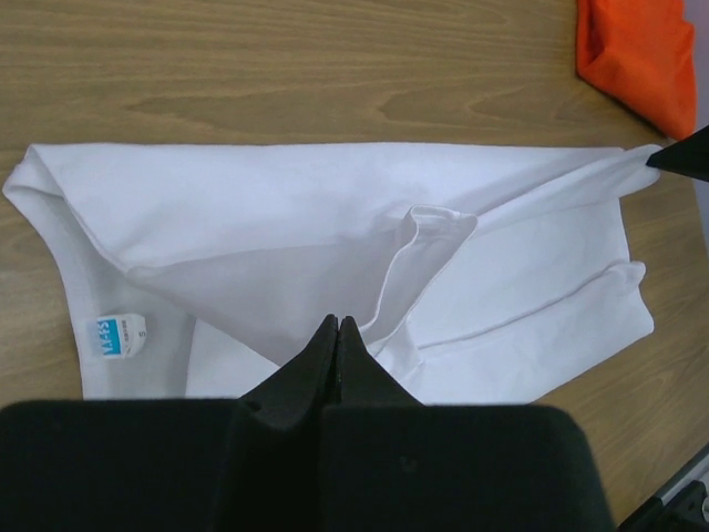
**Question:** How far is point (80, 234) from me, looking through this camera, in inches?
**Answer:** Close to 9.6 inches.

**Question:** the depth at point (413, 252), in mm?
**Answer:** Approximately 330 millimetres.

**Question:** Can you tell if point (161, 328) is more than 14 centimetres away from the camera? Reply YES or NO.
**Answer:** YES

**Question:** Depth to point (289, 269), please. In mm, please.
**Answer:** It's 285 millimetres away.

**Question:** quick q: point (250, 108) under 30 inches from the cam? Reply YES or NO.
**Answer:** YES

